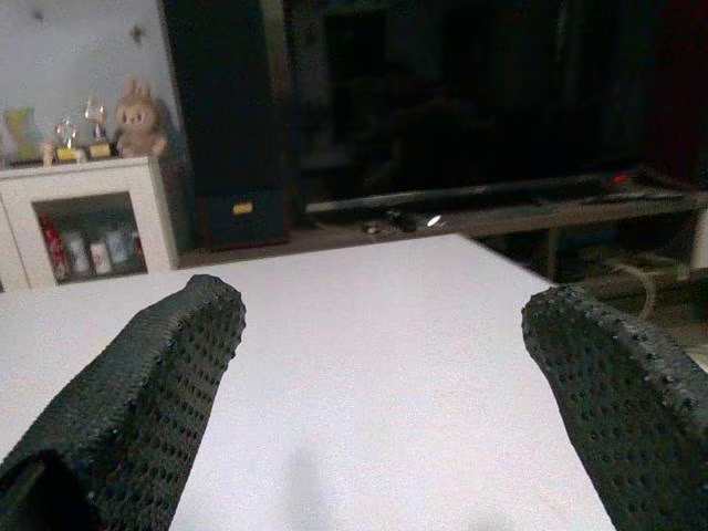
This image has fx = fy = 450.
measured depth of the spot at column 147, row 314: 8.0 cm
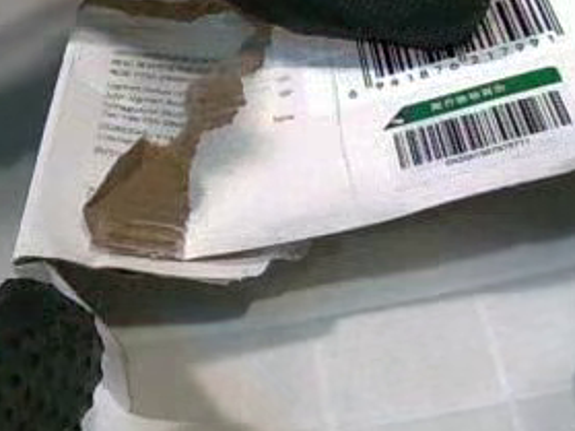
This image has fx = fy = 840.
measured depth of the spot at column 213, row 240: 11.7 cm
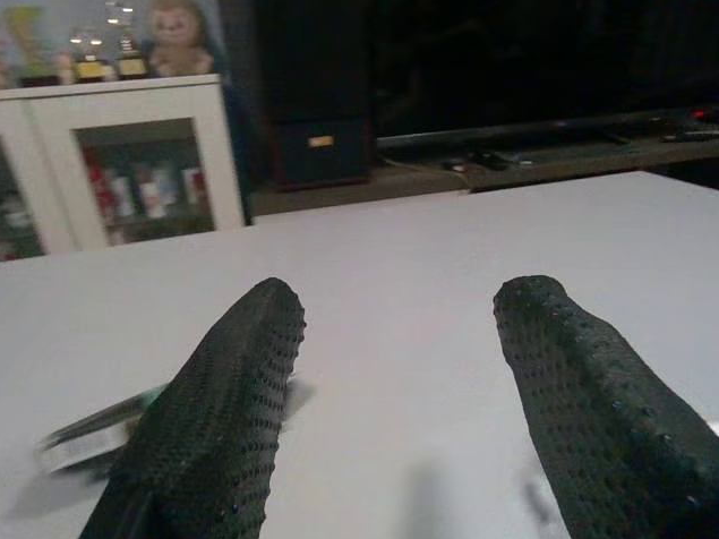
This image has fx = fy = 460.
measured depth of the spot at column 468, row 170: 116.3 cm
